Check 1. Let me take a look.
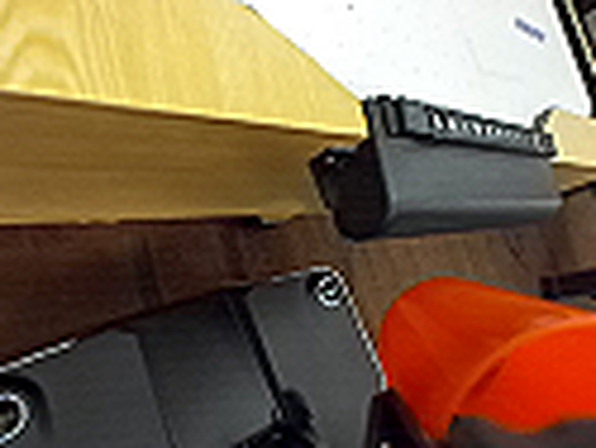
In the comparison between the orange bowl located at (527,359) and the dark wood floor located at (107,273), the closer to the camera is the orange bowl.
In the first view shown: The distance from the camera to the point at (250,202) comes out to 300 millimeters.
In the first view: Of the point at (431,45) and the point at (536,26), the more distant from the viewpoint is the point at (536,26).
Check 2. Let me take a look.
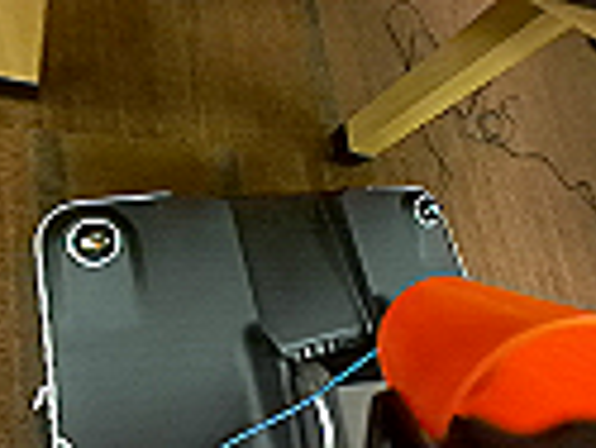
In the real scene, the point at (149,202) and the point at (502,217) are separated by 1234 millimeters, point to point.
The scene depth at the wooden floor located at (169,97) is 908 millimeters.
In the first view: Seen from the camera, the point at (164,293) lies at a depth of 962 millimeters.
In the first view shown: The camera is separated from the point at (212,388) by 700 millimeters.
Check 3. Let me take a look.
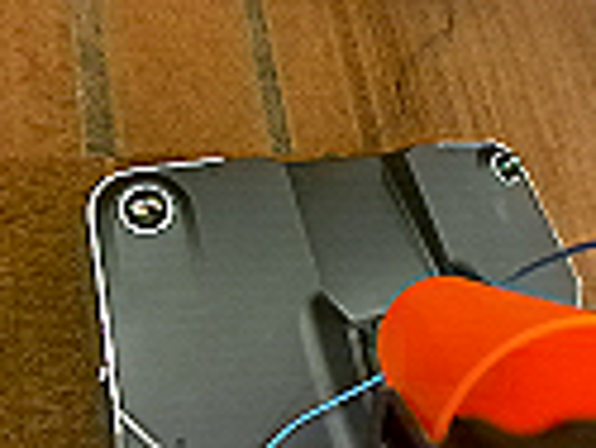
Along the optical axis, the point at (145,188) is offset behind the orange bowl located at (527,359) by 328 millimeters.
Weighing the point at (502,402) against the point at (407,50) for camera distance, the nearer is the point at (502,402).
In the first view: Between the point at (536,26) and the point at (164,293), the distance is 834 millimeters.
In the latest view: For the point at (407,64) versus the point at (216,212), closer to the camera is the point at (216,212).
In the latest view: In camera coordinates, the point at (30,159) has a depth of 720 millimeters.
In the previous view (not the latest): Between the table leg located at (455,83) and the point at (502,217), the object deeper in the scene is the point at (502,217).
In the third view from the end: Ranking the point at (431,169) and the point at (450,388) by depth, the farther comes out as the point at (431,169).
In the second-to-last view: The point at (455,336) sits 115 millimeters from the camera.
